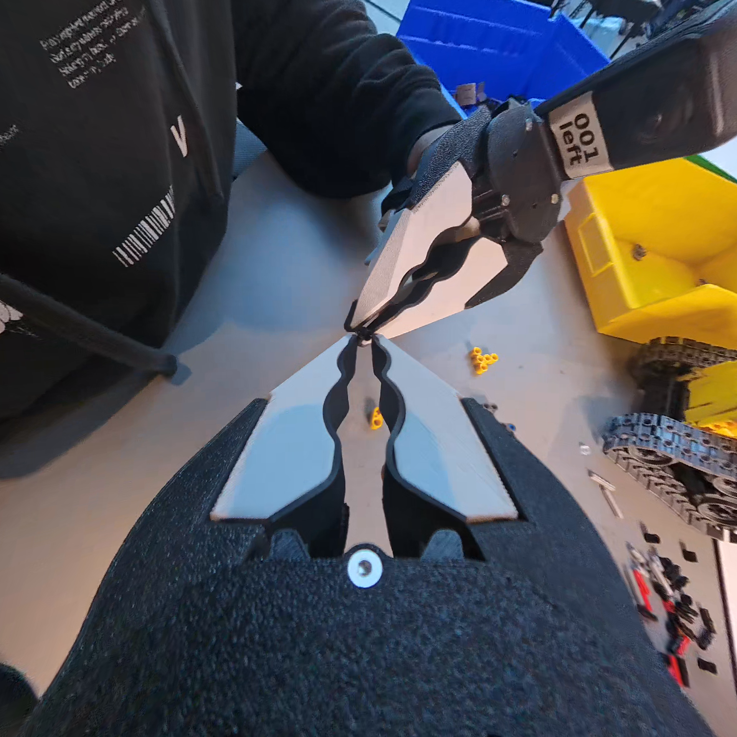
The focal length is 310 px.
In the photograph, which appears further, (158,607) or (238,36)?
(238,36)

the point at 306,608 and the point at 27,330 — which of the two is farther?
the point at 27,330

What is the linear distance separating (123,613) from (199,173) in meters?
0.233

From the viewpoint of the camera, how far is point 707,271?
1.560ft

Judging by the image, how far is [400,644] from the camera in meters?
0.043

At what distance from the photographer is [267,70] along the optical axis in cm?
26.8

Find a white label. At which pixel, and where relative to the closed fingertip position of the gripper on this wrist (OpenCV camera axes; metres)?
(578,139), offset (0.110, -0.105, 0.010)

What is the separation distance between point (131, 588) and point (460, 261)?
0.581ft

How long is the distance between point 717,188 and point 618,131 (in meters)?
0.422

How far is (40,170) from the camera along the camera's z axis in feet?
0.365

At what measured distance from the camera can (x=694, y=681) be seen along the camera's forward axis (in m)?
0.226

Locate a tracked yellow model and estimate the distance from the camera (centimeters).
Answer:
(678, 438), 25.3 centimeters

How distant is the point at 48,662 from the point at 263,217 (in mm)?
304

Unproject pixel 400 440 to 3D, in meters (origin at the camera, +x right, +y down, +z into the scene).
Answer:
(0.008, 0.019, 0.081)

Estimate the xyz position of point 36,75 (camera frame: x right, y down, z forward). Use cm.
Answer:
(-10.9, -9.6, 10.2)

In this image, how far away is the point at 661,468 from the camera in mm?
291

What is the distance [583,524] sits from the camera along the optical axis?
62 mm

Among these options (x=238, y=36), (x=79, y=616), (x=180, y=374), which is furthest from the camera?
(x=238, y=36)

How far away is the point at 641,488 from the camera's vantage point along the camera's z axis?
0.932 feet
